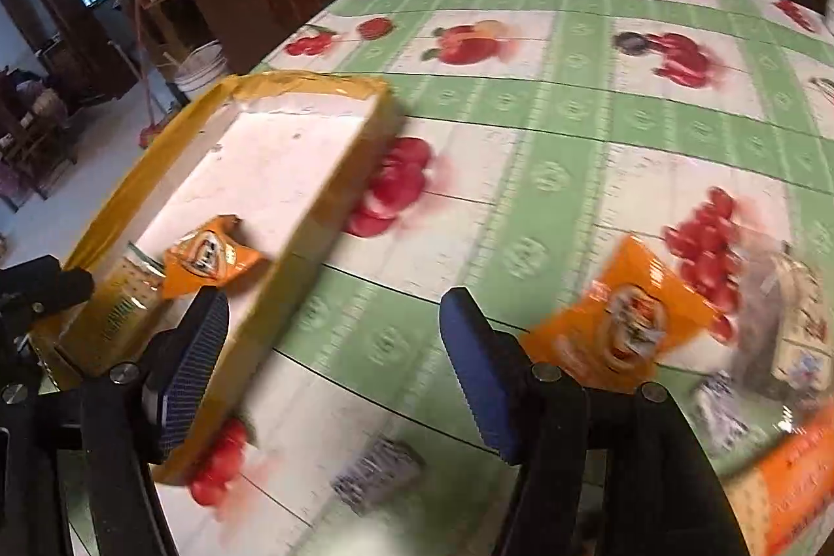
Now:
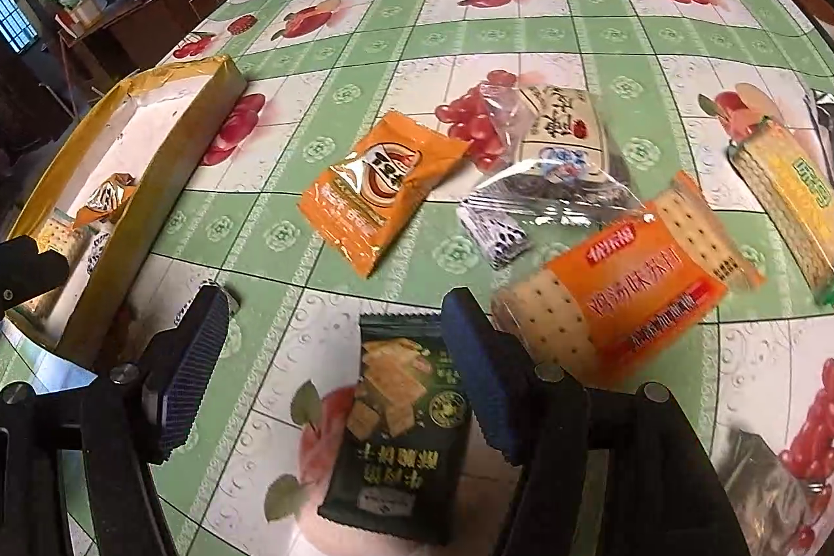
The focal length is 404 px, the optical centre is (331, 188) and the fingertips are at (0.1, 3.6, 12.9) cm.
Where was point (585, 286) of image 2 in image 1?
[778, 489]
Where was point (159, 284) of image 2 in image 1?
[293, 404]
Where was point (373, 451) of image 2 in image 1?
out of view
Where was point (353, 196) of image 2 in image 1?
[593, 358]
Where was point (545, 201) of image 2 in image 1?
[779, 405]
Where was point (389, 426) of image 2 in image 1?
out of view
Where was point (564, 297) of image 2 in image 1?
[762, 500]
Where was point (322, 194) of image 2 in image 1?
[558, 349]
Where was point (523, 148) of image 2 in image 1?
[783, 348]
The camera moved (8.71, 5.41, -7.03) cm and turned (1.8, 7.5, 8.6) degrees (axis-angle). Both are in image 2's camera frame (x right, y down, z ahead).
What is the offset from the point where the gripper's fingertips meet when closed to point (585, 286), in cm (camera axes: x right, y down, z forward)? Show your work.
Match in image 1: (778, 489)
Lens distortion: too large to triangulate
Depth ≈ 12.6 cm
Right of the camera ≈ 9.5 cm
Down from the camera ≈ 3.6 cm
Offset = (right, down, depth) - fingertips = (9.5, 3.6, 12.6) - (0.1, 3.6, 12.9) = (9.4, 0.0, -0.3) cm
Between the fingers? no
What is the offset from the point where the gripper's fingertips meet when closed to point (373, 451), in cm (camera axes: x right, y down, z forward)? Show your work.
Match in image 1: out of view, so can't triangulate
Depth ≈ 12.8 cm
Right of the camera ≈ 1.6 cm
Down from the camera ≈ 9.9 cm
Offset = (right, down, depth) - fingertips = (1.6, 9.9, 12.8) - (0.1, 3.6, 12.9) = (1.5, 6.3, -0.1) cm
Between the fingers? no
